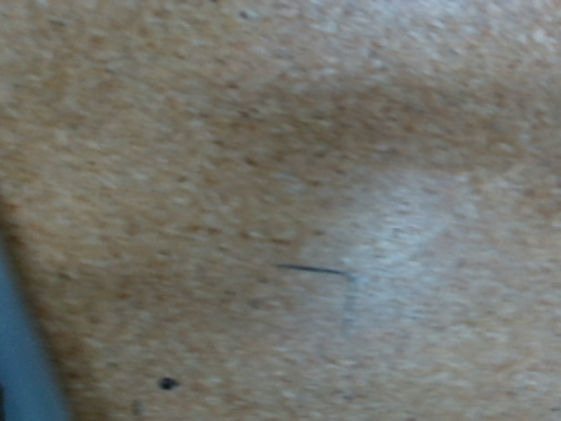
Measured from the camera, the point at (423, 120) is 4 in away.
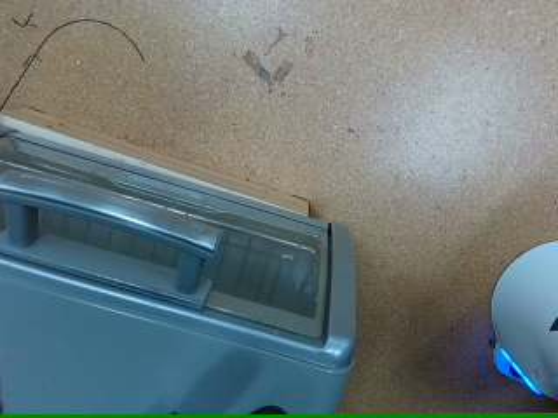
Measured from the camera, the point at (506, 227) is 22 in away.
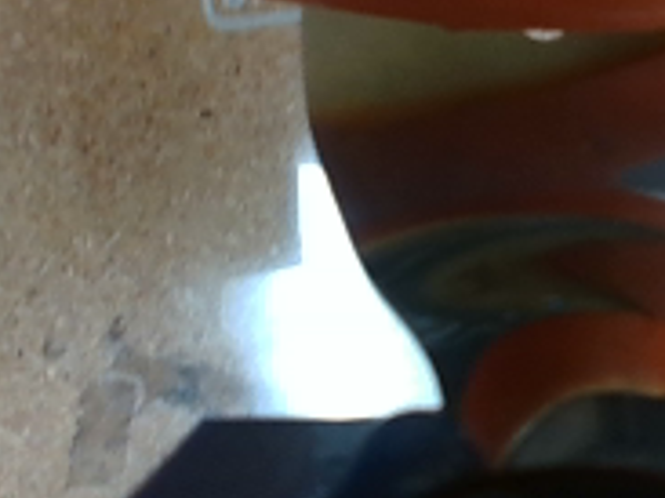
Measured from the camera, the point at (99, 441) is 10 in away.
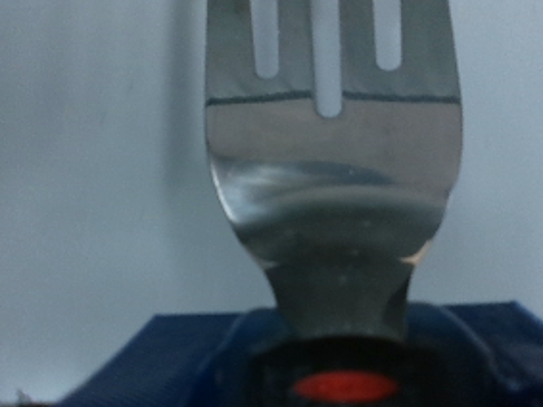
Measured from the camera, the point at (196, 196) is 6 in away.
